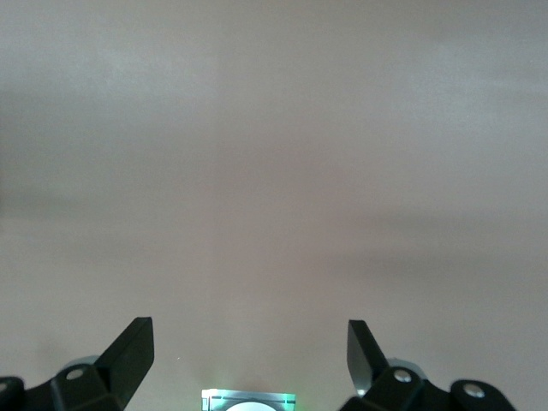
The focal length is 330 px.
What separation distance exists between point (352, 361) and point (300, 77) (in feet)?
1.629

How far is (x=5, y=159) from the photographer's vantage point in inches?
22.90

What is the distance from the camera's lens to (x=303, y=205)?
1.957ft

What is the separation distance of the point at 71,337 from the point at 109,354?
0.683m

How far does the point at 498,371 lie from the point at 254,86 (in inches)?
29.04

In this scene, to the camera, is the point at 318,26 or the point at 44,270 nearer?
the point at 318,26

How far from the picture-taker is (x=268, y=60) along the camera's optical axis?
0.542 metres

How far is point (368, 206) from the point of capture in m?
0.596

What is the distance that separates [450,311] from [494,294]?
8.8 cm

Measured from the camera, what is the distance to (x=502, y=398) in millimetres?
92

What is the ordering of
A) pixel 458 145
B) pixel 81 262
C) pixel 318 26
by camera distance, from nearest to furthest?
pixel 318 26 < pixel 458 145 < pixel 81 262

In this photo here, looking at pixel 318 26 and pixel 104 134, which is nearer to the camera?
pixel 318 26

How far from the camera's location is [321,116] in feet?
1.842

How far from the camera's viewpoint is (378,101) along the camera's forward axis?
0.555 m

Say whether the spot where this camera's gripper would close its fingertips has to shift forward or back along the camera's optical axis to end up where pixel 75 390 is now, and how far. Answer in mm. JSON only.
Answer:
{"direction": "back", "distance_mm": 66}

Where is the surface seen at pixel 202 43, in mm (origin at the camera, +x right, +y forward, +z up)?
(-120, 536, 266)

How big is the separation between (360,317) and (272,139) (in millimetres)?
382

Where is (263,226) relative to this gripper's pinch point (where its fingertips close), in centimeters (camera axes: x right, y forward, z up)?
(-1.3, 44.2, 2.4)

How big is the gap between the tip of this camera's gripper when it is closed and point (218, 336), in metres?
0.544

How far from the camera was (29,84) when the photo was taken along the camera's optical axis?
553 mm

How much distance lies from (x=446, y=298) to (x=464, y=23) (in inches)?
19.08

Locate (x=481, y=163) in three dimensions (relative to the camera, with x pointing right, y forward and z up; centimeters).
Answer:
(36.0, 57.7, 7.7)

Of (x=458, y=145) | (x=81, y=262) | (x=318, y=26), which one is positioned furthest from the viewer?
(x=81, y=262)

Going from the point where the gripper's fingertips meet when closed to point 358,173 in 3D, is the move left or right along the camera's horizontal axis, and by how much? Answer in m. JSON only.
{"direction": "right", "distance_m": 0.155}

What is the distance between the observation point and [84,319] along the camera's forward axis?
65.3 cm

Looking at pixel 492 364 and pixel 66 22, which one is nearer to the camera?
pixel 66 22

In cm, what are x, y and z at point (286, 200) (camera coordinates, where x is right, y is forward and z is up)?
(1.8, 59.5, 1.1)
